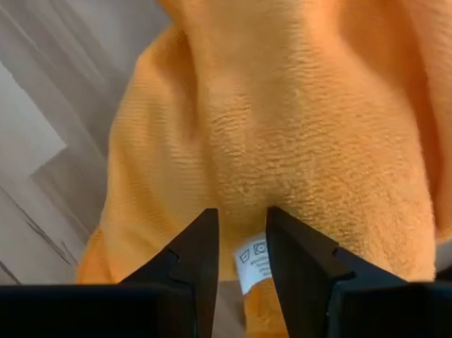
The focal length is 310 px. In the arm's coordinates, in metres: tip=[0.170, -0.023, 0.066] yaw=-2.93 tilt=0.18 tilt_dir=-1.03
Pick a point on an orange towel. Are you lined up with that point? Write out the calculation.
Orange towel: pixel (234, 187)
Where the gripper would land: (247, 216)
Error right in the picture ≈ -0.005 m
Error up in the picture ≈ 0.010 m
Picture right, in the arm's axes = (cos(yaw), sin(yaw)) = (cos(-2.93), sin(-2.93)) = (-0.978, -0.210)
Picture up, in the arm's axes = (-sin(yaw), cos(yaw)) = (0.210, -0.978)
Move = error right × picture right + error up × picture up = -0.005 × (-0.978, -0.210) + 0.010 × (0.210, -0.978) = (0.007, -0.009) m
Goal = tip + move = (0.170, -0.023) + (0.007, -0.009) = (0.177, -0.032) m
Length of the move = √(0.007² + (-0.009)²) = 0.011 m
Lined up (within 0.02 m)? 0.011 < 0.02, so yes
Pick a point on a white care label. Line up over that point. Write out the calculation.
White care label: pixel (247, 264)
Where the gripper would land: (247, 216)
Error right in the picture ≈ 0.000 m
Error up in the picture ≈ -0.018 m
Picture right, in the arm's axes = (cos(yaw), sin(yaw)) = (cos(-2.93), sin(-2.93)) = (-0.978, -0.210)
Picture up, in the arm's axes = (-sin(yaw), cos(yaw)) = (0.210, -0.978)
Move = error right × picture right + error up × picture up = 0.000 × (-0.978, -0.210) + (-0.018) × (0.210, -0.978) = (-0.004, 0.018) m
Goal = tip + move = (0.170, -0.023) + (-0.004, 0.018) = (0.166, -0.005) m
Length of the move = √((-0.004)² + 0.018²) = 0.018 m
Lined up to begin with (within 0.02 m)? 0.018 < 0.02, so yes
